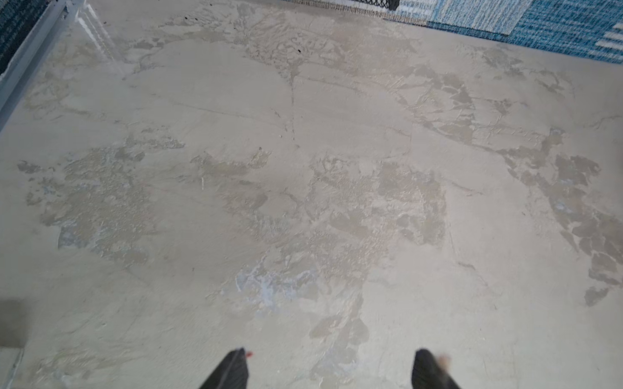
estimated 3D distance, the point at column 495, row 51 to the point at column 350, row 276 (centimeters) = 37
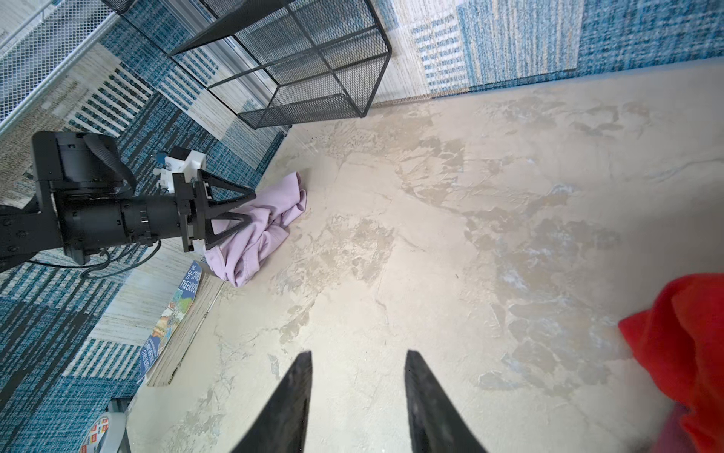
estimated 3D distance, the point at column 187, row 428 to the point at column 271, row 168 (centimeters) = 48
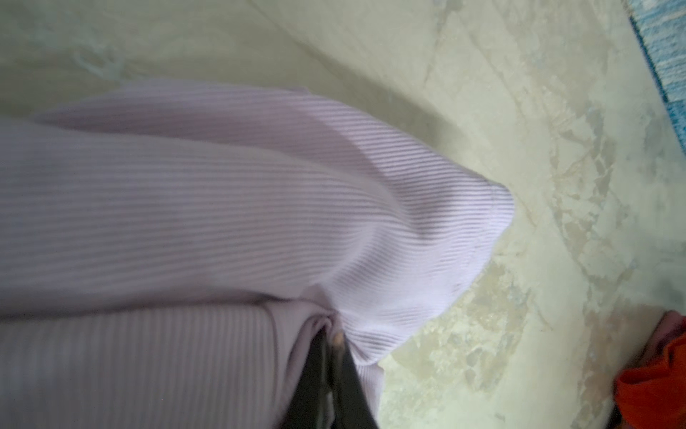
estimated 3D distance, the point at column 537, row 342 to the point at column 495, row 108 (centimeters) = 18
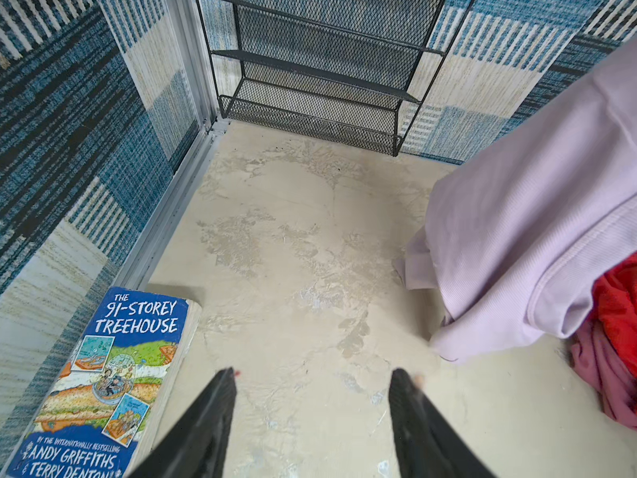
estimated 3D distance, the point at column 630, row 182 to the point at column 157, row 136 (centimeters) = 61
